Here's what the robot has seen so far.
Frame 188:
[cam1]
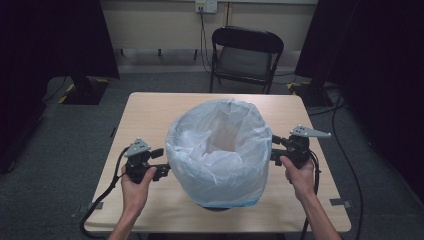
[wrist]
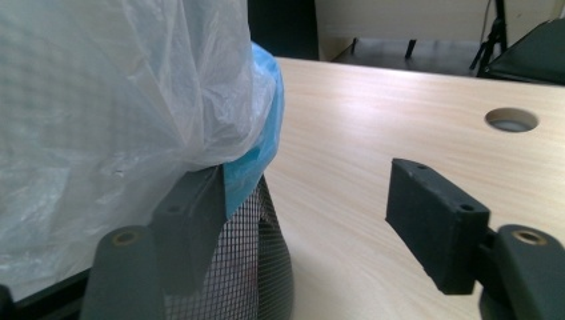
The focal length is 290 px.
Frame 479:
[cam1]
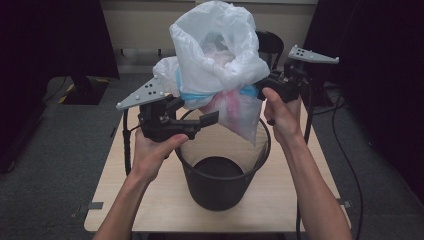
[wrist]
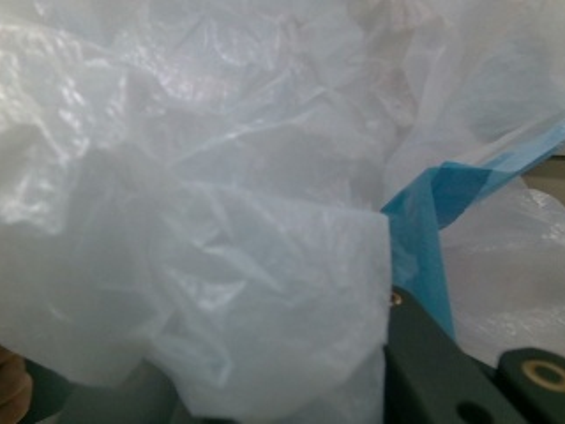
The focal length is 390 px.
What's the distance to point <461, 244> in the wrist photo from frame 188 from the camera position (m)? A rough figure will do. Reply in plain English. 0.07 metres, roughly.
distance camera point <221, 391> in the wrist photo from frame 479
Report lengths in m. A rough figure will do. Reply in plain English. Point <221, 391> in the wrist photo from frame 479 sits about 0.06 metres away.
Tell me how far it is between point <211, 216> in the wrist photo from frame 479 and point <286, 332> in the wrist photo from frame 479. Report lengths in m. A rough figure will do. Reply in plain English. Looks like 0.02 metres.
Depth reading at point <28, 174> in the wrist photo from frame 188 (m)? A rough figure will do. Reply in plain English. The depth is 0.08 metres.
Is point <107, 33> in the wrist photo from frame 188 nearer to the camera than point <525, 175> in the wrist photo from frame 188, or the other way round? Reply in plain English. Point <107, 33> in the wrist photo from frame 188, I think.
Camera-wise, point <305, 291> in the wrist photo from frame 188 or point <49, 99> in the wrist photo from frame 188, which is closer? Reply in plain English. Point <49, 99> in the wrist photo from frame 188.
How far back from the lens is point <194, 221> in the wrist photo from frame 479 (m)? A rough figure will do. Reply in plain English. Somewhere near 0.06 metres.
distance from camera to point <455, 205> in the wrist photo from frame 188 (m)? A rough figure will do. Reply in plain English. It's 0.07 metres away.
